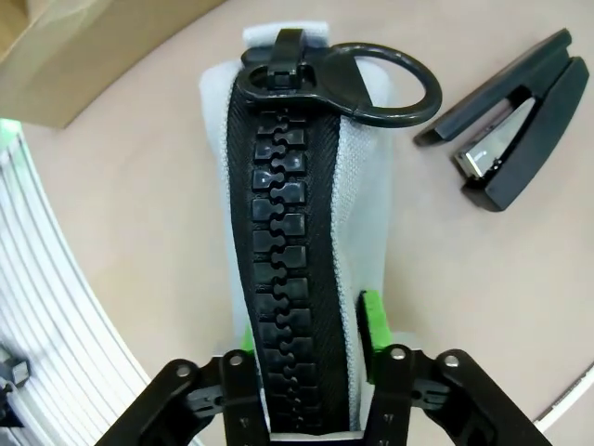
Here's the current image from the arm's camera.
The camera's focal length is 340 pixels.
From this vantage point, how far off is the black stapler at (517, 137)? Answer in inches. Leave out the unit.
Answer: 5.5
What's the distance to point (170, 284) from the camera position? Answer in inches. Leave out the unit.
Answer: 7.3
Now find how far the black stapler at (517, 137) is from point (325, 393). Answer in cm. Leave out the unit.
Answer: 14.6
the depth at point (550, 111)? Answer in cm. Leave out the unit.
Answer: 13.2
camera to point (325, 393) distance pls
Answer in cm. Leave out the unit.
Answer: 9.1
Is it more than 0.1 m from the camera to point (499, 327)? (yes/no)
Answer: Yes.
